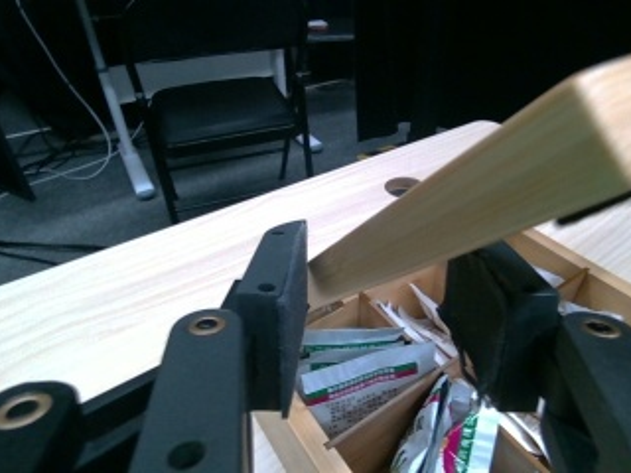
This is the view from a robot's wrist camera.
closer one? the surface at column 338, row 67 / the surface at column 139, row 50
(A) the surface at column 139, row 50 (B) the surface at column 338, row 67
(A)

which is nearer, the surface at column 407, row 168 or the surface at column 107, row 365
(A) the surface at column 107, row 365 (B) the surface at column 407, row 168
(A)

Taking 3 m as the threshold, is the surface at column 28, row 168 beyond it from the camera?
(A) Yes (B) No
(B)

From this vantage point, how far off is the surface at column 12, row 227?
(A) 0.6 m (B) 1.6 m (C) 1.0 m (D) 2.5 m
(B)

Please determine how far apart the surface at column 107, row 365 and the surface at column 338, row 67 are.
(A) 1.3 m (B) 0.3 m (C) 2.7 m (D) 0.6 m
(C)

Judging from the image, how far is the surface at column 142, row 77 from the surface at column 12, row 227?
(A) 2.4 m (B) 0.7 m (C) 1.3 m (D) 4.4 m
(B)

